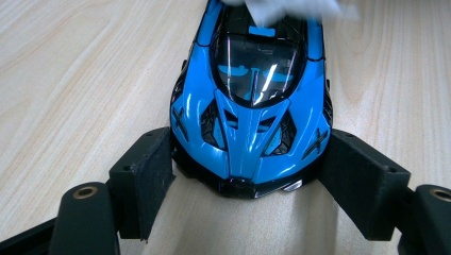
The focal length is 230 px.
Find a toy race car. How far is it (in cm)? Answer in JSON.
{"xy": [251, 104], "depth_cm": 8.5}
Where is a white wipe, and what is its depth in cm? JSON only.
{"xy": [268, 11], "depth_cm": 9.7}
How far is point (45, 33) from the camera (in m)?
0.150
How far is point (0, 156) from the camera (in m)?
0.110
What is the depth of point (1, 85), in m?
0.130
